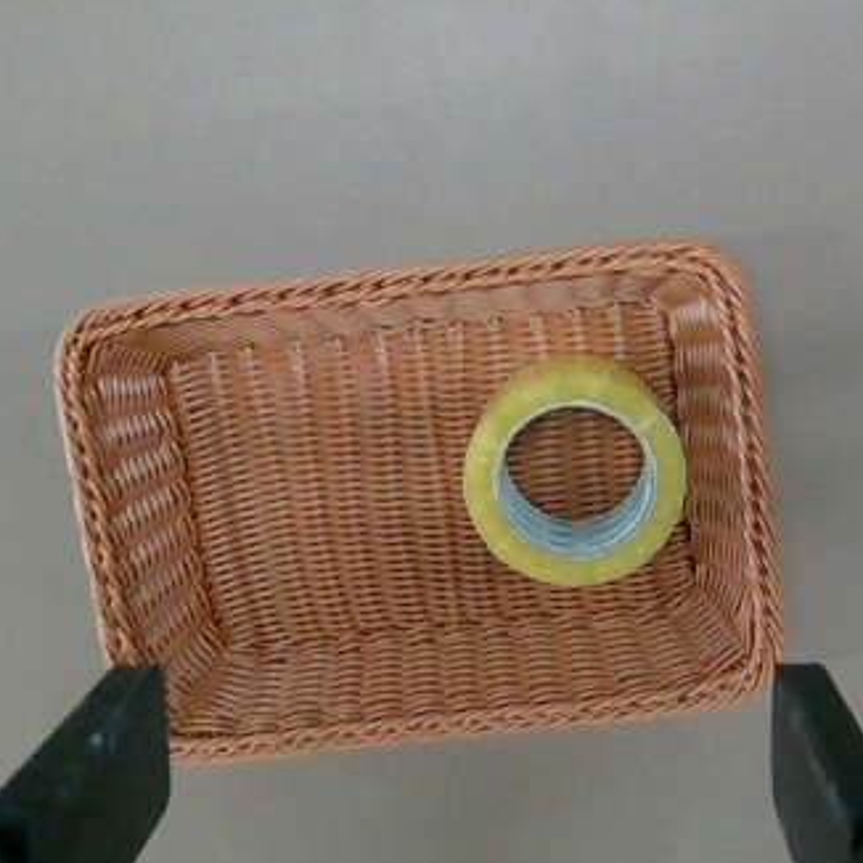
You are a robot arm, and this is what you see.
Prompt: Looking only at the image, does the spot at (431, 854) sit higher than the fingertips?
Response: No.

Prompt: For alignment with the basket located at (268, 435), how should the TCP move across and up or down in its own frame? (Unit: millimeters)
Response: 138 millimeters to the left / 47 millimeters down.

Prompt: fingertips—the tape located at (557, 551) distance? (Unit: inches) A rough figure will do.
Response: 14 inches.

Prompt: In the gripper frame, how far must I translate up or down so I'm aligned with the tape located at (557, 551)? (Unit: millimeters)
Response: 95 millimeters down.

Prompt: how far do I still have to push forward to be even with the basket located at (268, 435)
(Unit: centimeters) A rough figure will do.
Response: 39 centimeters.

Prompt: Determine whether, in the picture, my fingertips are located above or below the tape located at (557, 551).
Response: Below.

